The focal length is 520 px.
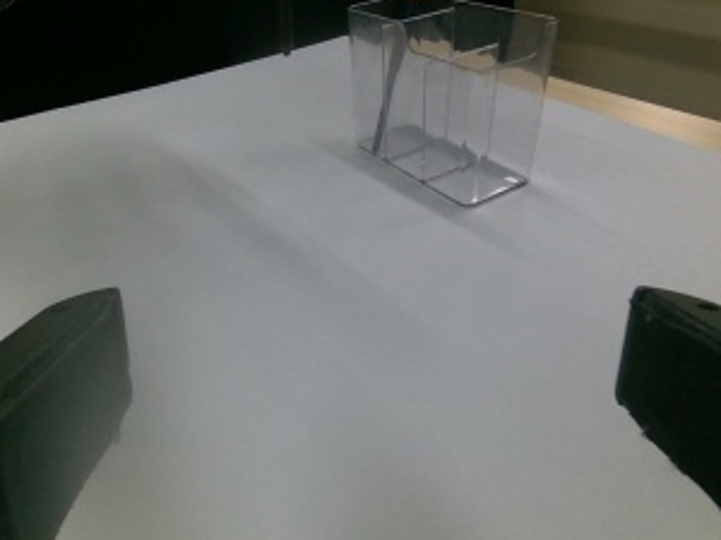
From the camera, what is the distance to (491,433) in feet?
0.663

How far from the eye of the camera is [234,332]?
25.1 centimetres

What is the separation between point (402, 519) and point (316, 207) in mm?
210

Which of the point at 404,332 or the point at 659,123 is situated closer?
the point at 404,332

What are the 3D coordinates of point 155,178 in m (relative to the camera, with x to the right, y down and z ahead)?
(-0.155, -0.069, 0.384)

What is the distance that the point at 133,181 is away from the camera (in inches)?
15.11

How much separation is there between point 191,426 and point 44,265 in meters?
0.169

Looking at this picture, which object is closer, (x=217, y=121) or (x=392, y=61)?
(x=392, y=61)

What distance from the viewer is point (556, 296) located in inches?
10.37

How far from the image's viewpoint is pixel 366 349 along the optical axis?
0.786 ft

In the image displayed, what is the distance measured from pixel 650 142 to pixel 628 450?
0.893 feet

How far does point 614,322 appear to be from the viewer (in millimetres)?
247

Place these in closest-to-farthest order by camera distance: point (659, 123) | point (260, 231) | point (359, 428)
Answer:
point (359, 428)
point (260, 231)
point (659, 123)

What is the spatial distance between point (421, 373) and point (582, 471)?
2.77 inches

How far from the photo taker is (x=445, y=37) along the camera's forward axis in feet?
1.155

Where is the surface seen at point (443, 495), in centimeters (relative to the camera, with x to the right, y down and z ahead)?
(2.8, 7.9, 18.3)

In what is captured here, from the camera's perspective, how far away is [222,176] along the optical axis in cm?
38.1

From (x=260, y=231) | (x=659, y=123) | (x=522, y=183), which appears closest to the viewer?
(x=260, y=231)

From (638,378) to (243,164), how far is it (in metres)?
0.348

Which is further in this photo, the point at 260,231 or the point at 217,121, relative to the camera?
the point at 217,121

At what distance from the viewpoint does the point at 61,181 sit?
1.281 feet

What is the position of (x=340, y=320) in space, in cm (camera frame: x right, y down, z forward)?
(-1.0, 2.5, 25.5)

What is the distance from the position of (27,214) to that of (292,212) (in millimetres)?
190
